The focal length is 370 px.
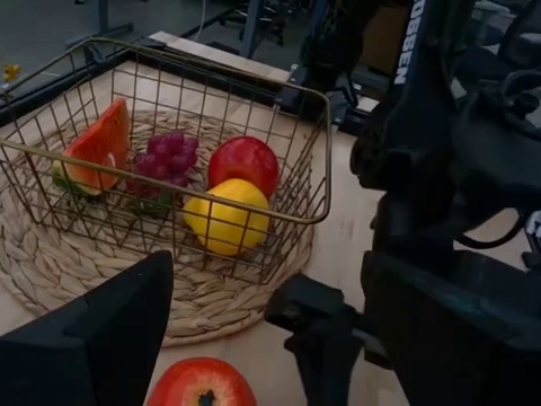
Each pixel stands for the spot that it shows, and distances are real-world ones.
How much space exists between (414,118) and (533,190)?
0.377 feet

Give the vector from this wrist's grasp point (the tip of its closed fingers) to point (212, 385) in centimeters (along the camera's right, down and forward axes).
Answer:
(-3.8, 9.8, 12.2)

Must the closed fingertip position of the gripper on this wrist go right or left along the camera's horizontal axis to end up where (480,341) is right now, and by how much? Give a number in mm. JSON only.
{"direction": "right", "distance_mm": 35}

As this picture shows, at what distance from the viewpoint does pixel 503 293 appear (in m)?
0.197

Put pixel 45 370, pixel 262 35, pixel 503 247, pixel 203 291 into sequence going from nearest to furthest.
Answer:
pixel 45 370
pixel 203 291
pixel 503 247
pixel 262 35

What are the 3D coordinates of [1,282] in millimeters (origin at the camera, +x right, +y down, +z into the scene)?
(-242, 71, 305)

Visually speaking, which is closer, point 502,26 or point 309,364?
point 309,364

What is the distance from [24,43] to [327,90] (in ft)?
9.428

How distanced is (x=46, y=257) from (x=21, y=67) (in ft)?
8.647

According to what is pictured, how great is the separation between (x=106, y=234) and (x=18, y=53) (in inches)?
111.09

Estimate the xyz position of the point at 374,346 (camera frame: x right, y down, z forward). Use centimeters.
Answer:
(6.3, 8.7, 22.6)

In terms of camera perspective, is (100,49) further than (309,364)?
Yes

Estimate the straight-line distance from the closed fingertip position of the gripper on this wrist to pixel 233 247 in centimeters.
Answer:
24.7

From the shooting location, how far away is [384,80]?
2.383 m

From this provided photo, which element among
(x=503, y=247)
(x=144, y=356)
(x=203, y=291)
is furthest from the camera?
(x=503, y=247)

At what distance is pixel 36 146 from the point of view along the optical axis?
438 mm

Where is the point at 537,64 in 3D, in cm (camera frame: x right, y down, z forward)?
(161.7, -84.2, 236.3)

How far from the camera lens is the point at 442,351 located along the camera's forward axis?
0.244ft

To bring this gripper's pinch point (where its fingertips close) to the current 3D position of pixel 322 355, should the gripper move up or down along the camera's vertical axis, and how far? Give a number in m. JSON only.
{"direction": "down", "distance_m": 0.068}

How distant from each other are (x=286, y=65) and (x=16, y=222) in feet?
9.777

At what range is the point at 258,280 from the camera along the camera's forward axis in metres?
0.370

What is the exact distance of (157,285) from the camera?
8.7 cm

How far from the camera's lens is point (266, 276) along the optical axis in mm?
376

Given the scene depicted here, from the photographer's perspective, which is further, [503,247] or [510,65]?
[510,65]

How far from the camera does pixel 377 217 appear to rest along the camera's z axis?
301mm

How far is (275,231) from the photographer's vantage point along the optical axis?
1.406 ft

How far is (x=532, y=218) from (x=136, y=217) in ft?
1.885
